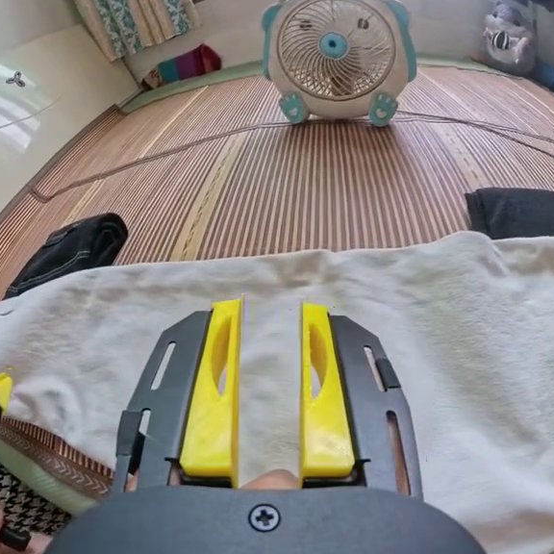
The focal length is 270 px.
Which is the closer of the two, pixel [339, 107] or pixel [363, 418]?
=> Pixel [363, 418]
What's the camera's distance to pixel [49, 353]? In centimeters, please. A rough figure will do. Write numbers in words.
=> Twenty-six centimetres
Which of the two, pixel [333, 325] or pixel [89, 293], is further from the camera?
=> Pixel [89, 293]
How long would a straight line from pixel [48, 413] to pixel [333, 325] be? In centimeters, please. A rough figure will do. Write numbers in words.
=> Thirty-six centimetres
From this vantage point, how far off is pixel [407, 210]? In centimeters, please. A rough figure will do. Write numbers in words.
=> Thirty-two centimetres
